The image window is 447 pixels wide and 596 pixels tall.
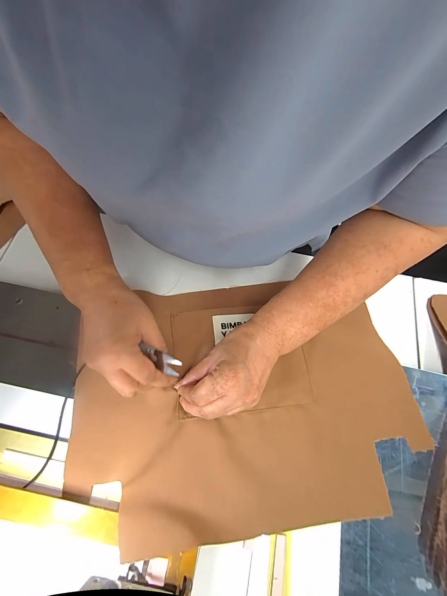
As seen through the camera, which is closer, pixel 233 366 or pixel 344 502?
pixel 233 366

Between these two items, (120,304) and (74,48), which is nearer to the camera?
(74,48)

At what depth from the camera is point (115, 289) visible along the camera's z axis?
256 mm

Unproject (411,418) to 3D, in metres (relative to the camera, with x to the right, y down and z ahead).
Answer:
(0.229, 0.146, 0.293)

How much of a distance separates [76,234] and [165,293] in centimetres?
14.2

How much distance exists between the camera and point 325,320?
0.268 m

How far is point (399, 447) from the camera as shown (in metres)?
0.278

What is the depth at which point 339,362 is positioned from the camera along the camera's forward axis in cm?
31.6

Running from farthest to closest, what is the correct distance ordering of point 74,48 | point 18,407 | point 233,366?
point 18,407 > point 233,366 > point 74,48

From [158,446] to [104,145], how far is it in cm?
28.1

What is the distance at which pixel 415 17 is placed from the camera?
102 mm

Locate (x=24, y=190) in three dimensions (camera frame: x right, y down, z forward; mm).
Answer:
(-201, -109, 243)

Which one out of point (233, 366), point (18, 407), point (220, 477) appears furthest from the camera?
point (18, 407)

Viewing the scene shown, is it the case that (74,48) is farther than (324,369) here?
No

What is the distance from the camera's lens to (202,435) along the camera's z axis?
272mm

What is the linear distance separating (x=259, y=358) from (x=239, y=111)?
0.209m

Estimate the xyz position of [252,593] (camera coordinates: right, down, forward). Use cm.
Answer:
(2.8, 28.4, 23.1)

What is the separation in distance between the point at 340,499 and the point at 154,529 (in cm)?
19.7

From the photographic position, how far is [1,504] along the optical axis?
23.4 cm

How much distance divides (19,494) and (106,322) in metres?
0.190

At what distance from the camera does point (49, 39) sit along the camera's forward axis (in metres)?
0.124

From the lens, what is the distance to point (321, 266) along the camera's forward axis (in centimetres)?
27.0

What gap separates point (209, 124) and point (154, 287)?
251 mm
